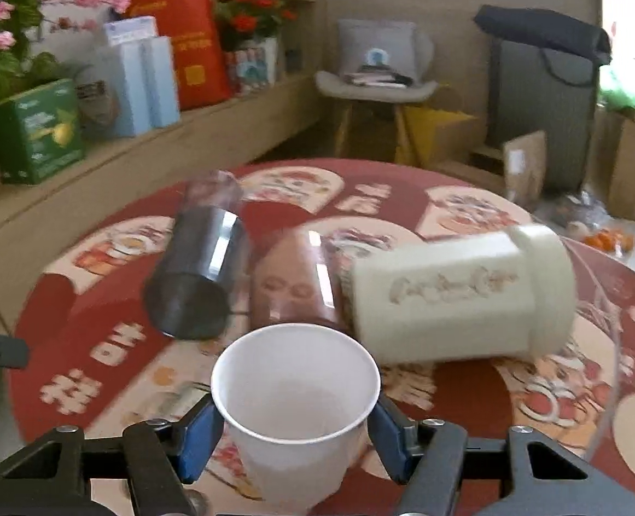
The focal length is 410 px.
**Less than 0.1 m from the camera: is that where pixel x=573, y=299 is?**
No

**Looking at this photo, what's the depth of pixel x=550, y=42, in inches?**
Around 47.9 in

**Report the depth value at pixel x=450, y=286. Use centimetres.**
Around 21.7 cm

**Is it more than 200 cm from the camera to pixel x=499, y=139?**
No

